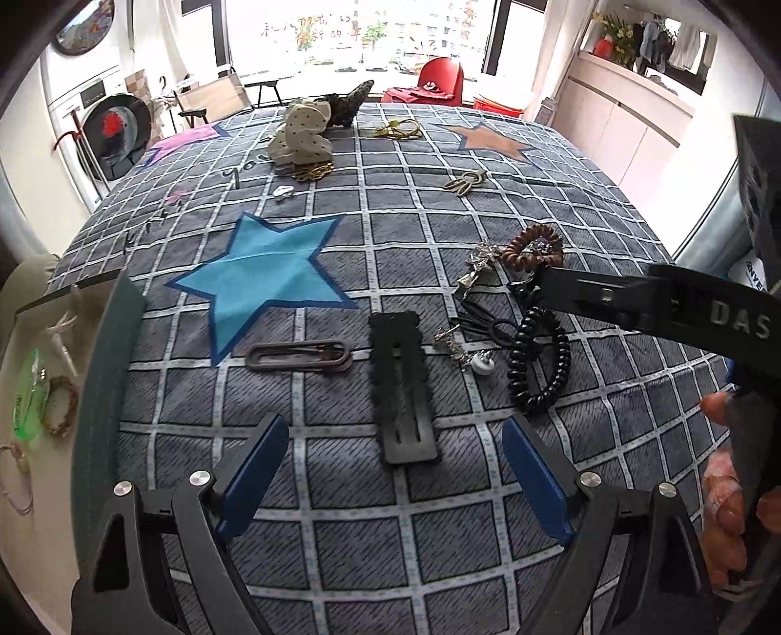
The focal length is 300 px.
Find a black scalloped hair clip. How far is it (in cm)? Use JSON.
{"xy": [400, 381], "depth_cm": 14.6}
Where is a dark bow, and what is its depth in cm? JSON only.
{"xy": [349, 105], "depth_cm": 28.6}
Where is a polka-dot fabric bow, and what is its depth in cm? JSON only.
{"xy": [300, 137], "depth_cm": 23.3}
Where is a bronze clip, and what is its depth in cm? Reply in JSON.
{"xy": [464, 180], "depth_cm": 25.2}
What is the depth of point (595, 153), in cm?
121.1
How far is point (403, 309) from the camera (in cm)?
16.9
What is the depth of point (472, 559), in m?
0.103
